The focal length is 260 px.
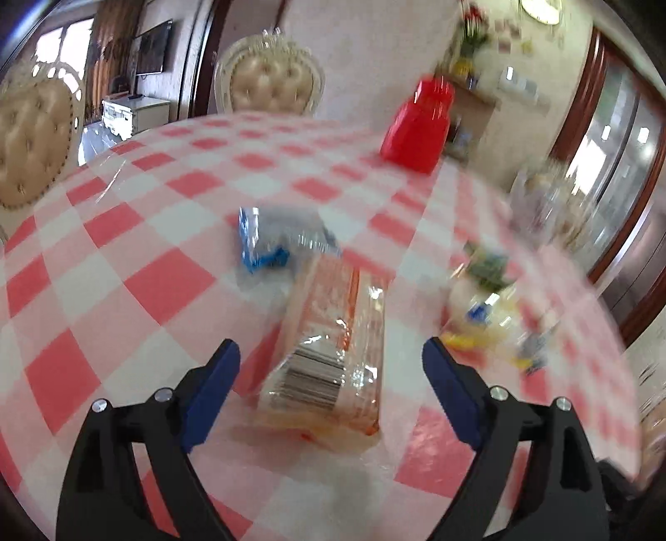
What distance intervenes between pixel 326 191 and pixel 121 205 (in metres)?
0.26

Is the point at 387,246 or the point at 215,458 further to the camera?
the point at 387,246

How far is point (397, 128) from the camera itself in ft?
1.59

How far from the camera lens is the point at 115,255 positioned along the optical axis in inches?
6.12

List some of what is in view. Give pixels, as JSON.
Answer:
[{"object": "orange clear-wrapped cake pack", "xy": [329, 346]}]

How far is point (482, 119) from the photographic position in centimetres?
104.8

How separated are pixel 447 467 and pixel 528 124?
1609 millimetres

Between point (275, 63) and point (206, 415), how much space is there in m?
1.27

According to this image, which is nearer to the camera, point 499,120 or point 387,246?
point 387,246

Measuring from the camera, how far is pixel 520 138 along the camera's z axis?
995 millimetres

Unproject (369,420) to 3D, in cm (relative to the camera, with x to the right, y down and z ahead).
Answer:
(1.6, 6.2, 9.5)

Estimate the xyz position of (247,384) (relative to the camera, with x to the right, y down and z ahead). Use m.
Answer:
(-0.048, 0.062, 0.130)

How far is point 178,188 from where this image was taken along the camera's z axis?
24.5 centimetres

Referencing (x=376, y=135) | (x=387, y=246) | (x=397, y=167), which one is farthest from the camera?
(x=376, y=135)

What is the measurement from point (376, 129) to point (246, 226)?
47.64 inches

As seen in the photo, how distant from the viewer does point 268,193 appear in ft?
0.94

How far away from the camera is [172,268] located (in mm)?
169

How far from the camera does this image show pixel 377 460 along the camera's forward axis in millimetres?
115
